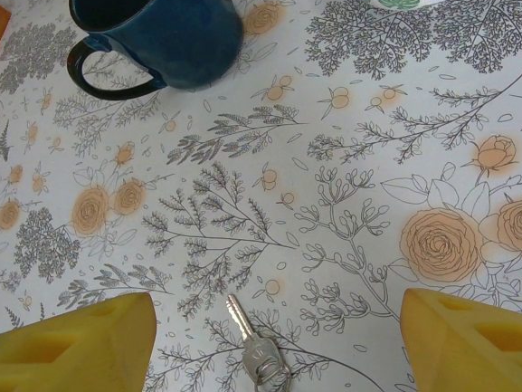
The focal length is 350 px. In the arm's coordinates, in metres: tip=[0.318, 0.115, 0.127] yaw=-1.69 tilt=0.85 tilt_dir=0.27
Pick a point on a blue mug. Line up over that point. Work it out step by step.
Blue mug: at (164, 12)
Where the gripper would land: (360, 301)
Gap right in the picture ≈ -0.080 m
Gap up in the picture ≈ 0.158 m
Picture right, in the arm's axes = (cos(yaw), sin(yaw)) = (cos(-1.69), sin(-1.69)) = (-0.119, -0.993)
Picture up, in the arm's axes = (-sin(yaw), cos(yaw)) = (0.993, -0.119)
Move = gap right × picture right + gap up × picture up = -0.080 × (-0.119, -0.993) + 0.158 × (0.993, -0.119) = (0.166, 0.061) m
Target = tip + move = (0.318, 0.115) + (0.166, 0.061) = (0.484, 0.176) m
Length of the move = √(0.166² + 0.061²) = 0.177 m
Lined up before the move (within 0.02 m)? 0.177 ≥ 0.02, so no
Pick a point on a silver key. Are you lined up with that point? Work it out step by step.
Silver key: at (264, 364)
Where the gripper would land: (360, 301)
Gap right in the picture ≈ -0.057 m
Gap up in the picture ≈ -0.034 m
Picture right, in the arm's axes = (cos(yaw), sin(yaw)) = (cos(-1.69), sin(-1.69)) = (-0.119, -0.993)
Picture up, in the arm's axes = (-sin(yaw), cos(yaw)) = (0.993, -0.119)
Move = gap right × picture right + gap up × picture up = -0.057 × (-0.119, -0.993) + (-0.034) × (0.993, -0.119) = (-0.027, 0.061) m
Target = tip + move = (0.318, 0.115) + (-0.027, 0.061) = (0.291, 0.176) m
Length of the move = √((-0.027)² + 0.061²) = 0.067 m
Lined up (within 0.02 m)? 0.067 ≥ 0.02, so no
